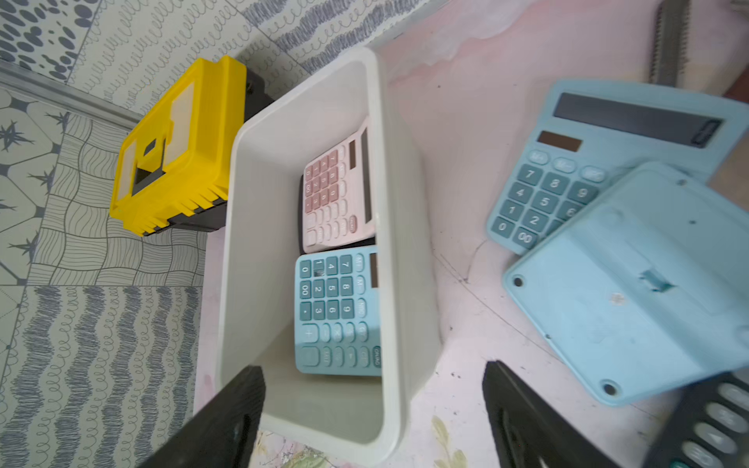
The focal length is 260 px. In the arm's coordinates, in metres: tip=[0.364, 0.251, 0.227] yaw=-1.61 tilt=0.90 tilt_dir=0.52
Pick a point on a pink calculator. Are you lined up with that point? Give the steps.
Pink calculator: pixel (338, 194)
Going straight down, the gripper lands at: (490, 332)
Error right in the picture ~ -0.135 m
Error up in the picture ~ 0.140 m
Picture right, in the arm's axes = (cos(yaw), sin(yaw)) = (cos(-1.61), sin(-1.61)) = (-0.039, -0.999)
Picture up, in the arm's axes = (-sin(yaw), cos(yaw)) = (0.999, -0.039)
Move = error right * picture right + error up * picture up = -0.135 * (-0.039, -0.999) + 0.140 * (0.999, -0.039) = (0.145, 0.129) m
Goal = tip + move = (0.364, 0.251) + (0.145, 0.129) = (0.509, 0.380) m
Length of the move = sqrt(0.145**2 + 0.129**2) = 0.194 m
Lined up (within 0.02 m)? 0.194 >= 0.02, so no
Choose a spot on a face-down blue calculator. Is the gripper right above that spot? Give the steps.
Face-down blue calculator: pixel (640, 284)
Going straight down, the gripper lands at: (490, 332)
Error right in the picture ~ 0.109 m
Error up in the picture ~ 0.037 m
Picture right, in the arm's axes = (cos(yaw), sin(yaw)) = (cos(-1.61), sin(-1.61)) = (-0.039, -0.999)
Picture up, in the arm's axes = (-sin(yaw), cos(yaw)) = (0.999, -0.039)
Move = error right * picture right + error up * picture up = 0.109 * (-0.039, -0.999) + 0.037 * (0.999, -0.039) = (0.033, -0.110) m
Goal = tip + move = (0.364, 0.251) + (0.033, -0.110) = (0.397, 0.141) m
Length of the move = sqrt(0.033**2 + (-0.110)**2) = 0.115 m
Lined up (within 0.02 m)? 0.115 >= 0.02, so no
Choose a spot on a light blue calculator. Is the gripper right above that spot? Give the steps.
Light blue calculator: pixel (336, 312)
Going straight down, the gripper lands at: (490, 332)
Error right in the picture ~ -0.132 m
Error up in the picture ~ 0.017 m
Picture right, in the arm's axes = (cos(yaw), sin(yaw)) = (cos(-1.61), sin(-1.61)) = (-0.039, -0.999)
Picture up, in the arm's axes = (-sin(yaw), cos(yaw)) = (0.999, -0.039)
Move = error right * picture right + error up * picture up = -0.132 * (-0.039, -0.999) + 0.017 * (0.999, -0.039) = (0.022, 0.131) m
Goal = tip + move = (0.364, 0.251) + (0.022, 0.131) = (0.386, 0.382) m
Length of the move = sqrt(0.022**2 + 0.131**2) = 0.133 m
Lined up (within 0.02 m)? 0.133 >= 0.02, so no
